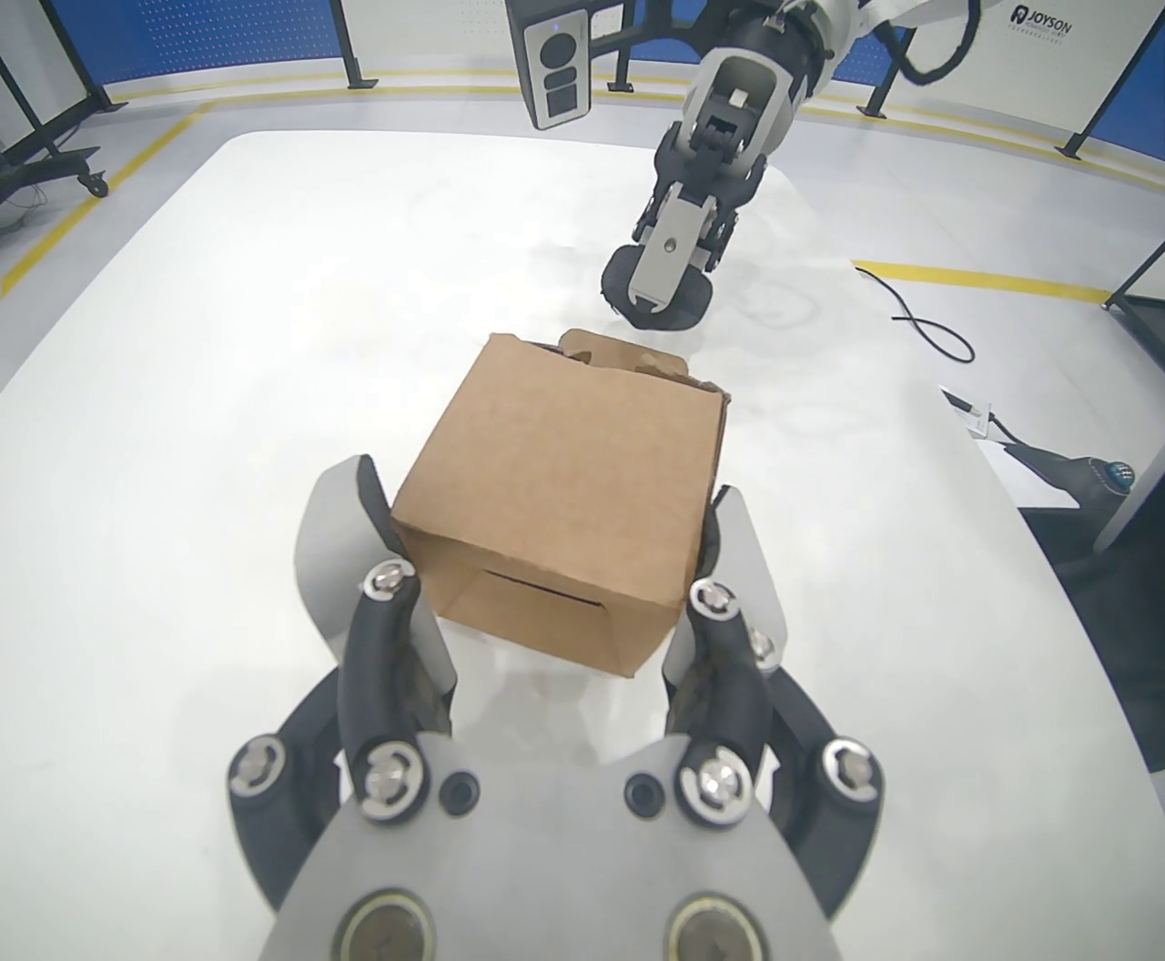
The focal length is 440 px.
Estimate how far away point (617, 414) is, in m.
0.13
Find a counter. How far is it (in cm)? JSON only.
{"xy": [180, 362], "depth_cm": 25.0}
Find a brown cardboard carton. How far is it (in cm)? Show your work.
Position in the image: (561, 511)
Edges: (424, 446), (701, 534)
Size in the image = sqrt((701 - 424)**2 + (534 - 446)**2) = 291 px
Real size ~ 8.0 cm
Depth = focal length * real size / size in the image = 440 * 8.0 / 291 = 12.1 cm
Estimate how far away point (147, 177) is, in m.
1.67
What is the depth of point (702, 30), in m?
0.20
